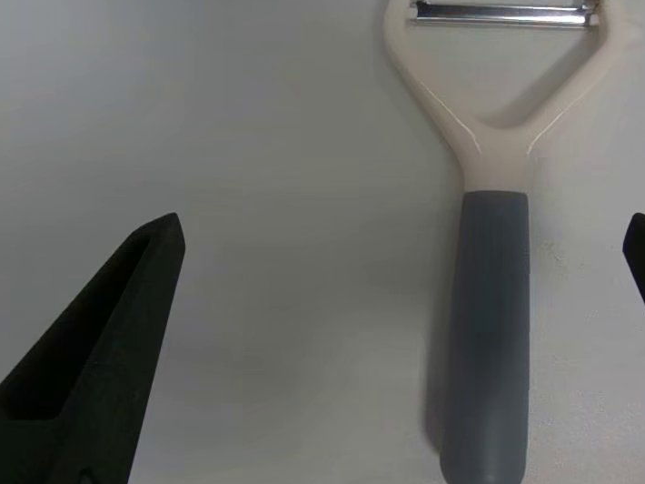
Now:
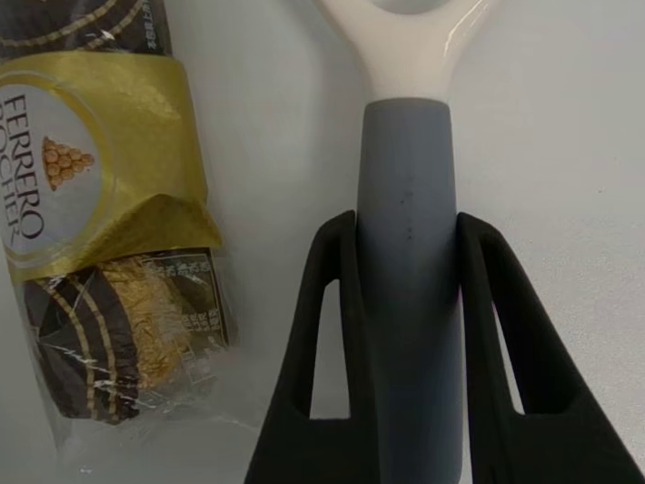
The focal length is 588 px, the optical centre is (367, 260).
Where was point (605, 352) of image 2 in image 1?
hidden
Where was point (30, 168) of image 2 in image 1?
out of view
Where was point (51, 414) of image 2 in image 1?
out of view
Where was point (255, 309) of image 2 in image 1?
out of view
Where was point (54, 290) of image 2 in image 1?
out of view
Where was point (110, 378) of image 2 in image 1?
out of view
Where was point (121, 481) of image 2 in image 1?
out of view
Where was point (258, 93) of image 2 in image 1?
out of view
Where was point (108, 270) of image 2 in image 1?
out of view
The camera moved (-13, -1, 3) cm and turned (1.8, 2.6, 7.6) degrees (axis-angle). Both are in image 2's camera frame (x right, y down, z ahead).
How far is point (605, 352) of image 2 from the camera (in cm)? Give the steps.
In image 1: hidden, so can't triangulate
Depth by eye ≈ 14.6 cm
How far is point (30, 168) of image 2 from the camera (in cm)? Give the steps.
In image 1: out of view, so can't triangulate
Depth by eye ≈ 11.1 cm
